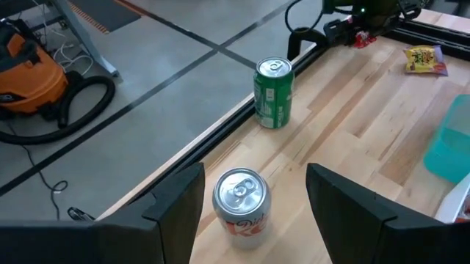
A rangefinder aimed at the green can near column 273, row 92 accidentally measured the silver can near column 239, row 202 instead. Is the resulting reading for the green can near column 273, row 92 too low or too high?
too low

With fake shallow focus locked on the nearest part of the scene, which of the silver can near column 239, row 202 or the green can near column 273, row 92 would look softer?
the green can

